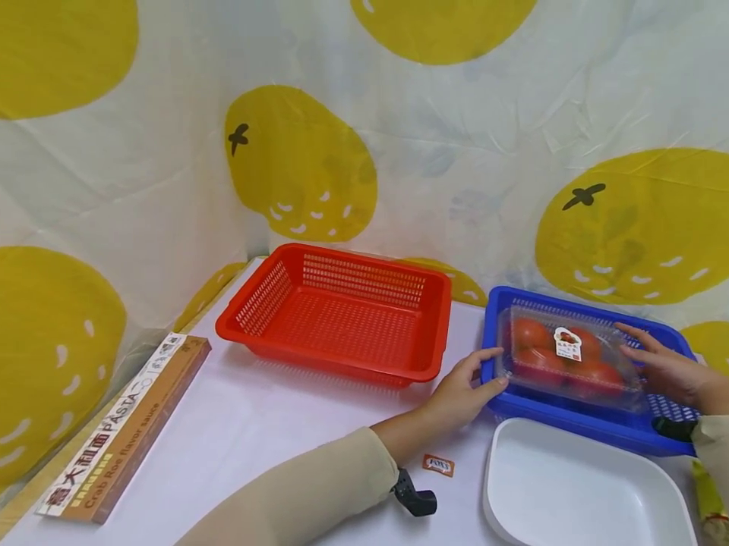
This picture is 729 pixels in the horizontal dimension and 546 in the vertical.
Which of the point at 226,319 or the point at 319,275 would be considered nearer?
the point at 226,319

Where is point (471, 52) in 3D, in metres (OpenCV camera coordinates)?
(0.140, -0.321, 0.456)

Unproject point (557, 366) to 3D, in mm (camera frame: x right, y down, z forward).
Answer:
(312, 167, 552)

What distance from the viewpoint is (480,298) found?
0.742 meters

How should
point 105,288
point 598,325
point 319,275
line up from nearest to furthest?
point 105,288
point 598,325
point 319,275

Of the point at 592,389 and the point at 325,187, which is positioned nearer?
the point at 592,389

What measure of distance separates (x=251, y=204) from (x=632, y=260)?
0.742 meters

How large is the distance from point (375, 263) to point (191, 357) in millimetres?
363

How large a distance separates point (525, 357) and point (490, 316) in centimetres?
9.1

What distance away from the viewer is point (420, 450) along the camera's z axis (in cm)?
44.5

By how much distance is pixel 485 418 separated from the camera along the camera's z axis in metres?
0.559

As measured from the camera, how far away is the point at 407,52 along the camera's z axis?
475mm

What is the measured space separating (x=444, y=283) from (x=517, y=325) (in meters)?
0.154

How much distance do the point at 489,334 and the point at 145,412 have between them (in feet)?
1.717

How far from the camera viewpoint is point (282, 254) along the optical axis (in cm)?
71.0

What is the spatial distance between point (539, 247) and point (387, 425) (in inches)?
16.41

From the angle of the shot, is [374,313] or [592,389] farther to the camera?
[374,313]

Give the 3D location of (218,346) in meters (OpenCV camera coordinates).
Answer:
(-0.258, 0.145, 0.655)

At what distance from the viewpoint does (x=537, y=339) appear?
23.03 inches

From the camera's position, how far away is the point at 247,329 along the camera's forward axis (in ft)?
2.047

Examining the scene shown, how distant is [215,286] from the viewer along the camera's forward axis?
727 mm

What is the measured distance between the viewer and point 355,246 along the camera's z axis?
2.451 ft

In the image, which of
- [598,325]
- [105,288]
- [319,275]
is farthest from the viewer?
[319,275]
